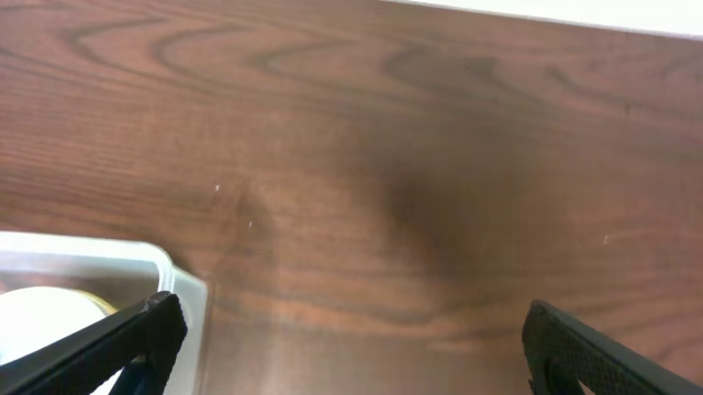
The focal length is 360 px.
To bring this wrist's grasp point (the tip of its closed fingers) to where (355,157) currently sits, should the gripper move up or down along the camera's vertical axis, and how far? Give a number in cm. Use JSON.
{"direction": "up", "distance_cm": 7.0}

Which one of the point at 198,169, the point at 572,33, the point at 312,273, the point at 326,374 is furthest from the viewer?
the point at 572,33

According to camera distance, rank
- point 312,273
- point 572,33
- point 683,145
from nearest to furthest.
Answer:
point 312,273 → point 683,145 → point 572,33

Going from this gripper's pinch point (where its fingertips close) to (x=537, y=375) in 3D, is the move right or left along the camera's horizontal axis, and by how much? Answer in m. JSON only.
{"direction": "right", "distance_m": 0.048}

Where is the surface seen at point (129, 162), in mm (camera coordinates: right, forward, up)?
(-199, 322, 30)

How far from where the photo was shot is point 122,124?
13.17 inches

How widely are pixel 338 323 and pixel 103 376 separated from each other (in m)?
0.227

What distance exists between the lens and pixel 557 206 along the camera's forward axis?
1.043 ft

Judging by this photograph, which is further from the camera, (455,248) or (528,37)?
(528,37)

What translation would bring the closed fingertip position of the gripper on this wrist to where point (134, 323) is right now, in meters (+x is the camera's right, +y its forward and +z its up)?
(-0.046, -0.019, 0.007)

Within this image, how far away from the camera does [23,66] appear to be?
1.157ft

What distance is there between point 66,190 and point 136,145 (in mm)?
69

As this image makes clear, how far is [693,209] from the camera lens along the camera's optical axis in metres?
0.320

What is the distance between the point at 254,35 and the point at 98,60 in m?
0.158

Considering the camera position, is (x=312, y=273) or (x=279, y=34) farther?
(x=279, y=34)

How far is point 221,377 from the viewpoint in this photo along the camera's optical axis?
0.873 ft

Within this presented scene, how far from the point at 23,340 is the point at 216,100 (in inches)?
9.22

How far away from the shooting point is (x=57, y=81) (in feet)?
1.142

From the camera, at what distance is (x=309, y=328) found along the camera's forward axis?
27.9 cm

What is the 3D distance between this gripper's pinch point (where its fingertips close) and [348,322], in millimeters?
198

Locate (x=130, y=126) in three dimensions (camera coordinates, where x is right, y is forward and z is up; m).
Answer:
(-0.206, 0.334, 0.066)

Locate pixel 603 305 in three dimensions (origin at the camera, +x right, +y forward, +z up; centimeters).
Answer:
(21.0, 29.0, -9.0)

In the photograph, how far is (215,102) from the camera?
34.5 cm

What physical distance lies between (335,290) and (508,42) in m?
0.315

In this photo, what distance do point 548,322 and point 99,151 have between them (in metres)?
0.373

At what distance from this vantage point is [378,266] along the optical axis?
0.297m
